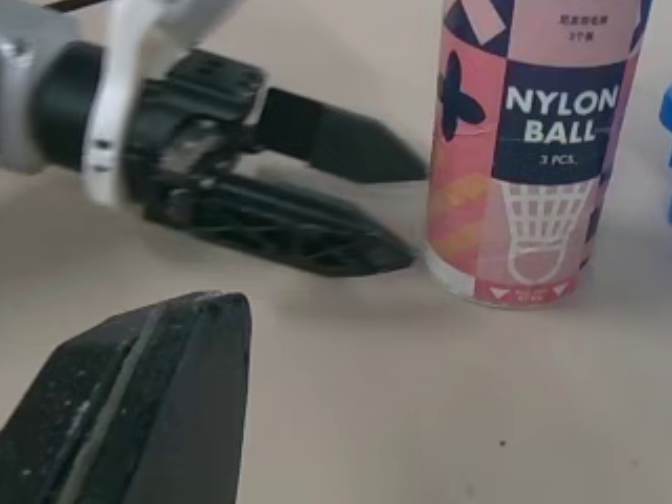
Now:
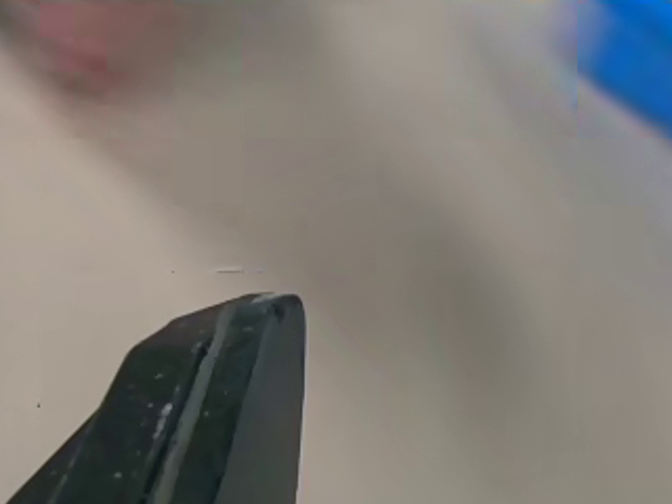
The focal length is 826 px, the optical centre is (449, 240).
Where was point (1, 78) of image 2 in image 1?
hidden
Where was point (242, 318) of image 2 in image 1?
on the gripper
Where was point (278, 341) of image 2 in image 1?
on the gripper
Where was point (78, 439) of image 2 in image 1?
on the gripper
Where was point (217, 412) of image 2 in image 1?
on the gripper
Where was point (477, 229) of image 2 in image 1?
[669, 463]
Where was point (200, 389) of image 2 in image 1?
on the gripper
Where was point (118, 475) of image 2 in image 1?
on the gripper
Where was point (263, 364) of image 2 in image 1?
on the gripper
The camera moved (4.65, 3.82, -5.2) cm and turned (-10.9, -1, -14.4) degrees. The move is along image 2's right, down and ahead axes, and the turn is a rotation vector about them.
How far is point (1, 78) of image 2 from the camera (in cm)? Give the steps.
Same point in image 1: hidden, so can't triangulate
Depth by eye ≈ 28.9 cm
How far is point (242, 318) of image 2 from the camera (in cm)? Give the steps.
Same point in image 1: it moves with the camera, so can't triangulate
Depth by eye ≈ 8.0 cm
